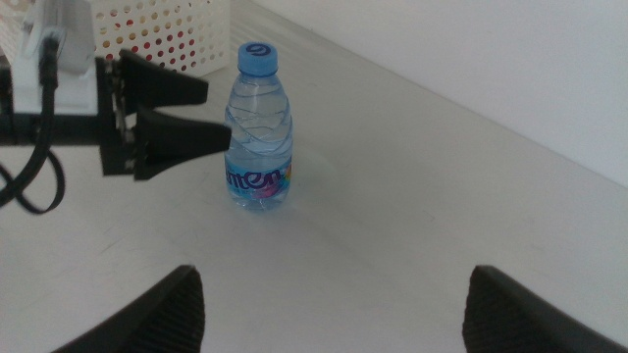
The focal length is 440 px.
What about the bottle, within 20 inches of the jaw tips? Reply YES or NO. YES
